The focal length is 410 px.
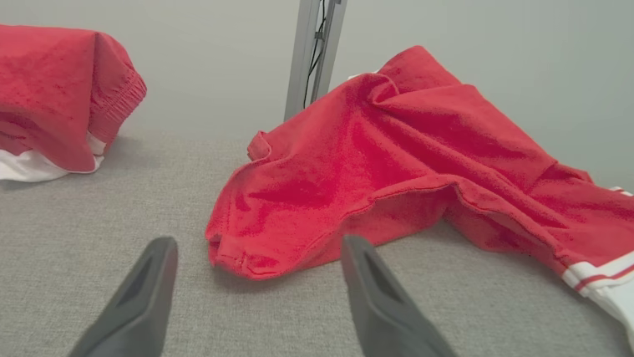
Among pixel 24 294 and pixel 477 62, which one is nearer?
pixel 24 294

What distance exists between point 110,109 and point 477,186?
25.9cm

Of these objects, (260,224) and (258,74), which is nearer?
(260,224)

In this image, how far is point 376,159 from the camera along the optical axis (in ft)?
1.08

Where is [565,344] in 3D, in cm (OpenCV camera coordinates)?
(13.6, 9.2, 24.1)

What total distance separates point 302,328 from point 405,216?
111mm

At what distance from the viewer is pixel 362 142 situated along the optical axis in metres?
0.34

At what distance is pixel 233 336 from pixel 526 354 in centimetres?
15.5

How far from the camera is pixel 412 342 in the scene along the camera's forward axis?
73 mm

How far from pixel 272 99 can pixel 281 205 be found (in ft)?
1.49

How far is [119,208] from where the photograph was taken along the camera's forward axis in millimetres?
275

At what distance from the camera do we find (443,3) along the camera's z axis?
2.211ft

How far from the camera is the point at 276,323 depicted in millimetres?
215

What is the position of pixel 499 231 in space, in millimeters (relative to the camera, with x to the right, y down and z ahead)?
(122, 36, 295)

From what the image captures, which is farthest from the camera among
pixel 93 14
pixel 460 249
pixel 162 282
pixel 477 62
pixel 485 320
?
pixel 477 62

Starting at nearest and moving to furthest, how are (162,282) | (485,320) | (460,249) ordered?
(162,282) → (485,320) → (460,249)

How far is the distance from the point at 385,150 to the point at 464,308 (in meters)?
0.13

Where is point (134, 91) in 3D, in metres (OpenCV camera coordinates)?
(-0.134, -0.065, 0.292)

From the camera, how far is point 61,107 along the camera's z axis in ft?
0.86

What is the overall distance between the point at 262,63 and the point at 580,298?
543mm

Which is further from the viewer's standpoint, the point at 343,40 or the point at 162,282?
the point at 343,40

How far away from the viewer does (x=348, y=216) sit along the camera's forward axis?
25.4 centimetres

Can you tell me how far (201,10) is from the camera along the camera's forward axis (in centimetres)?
61.5
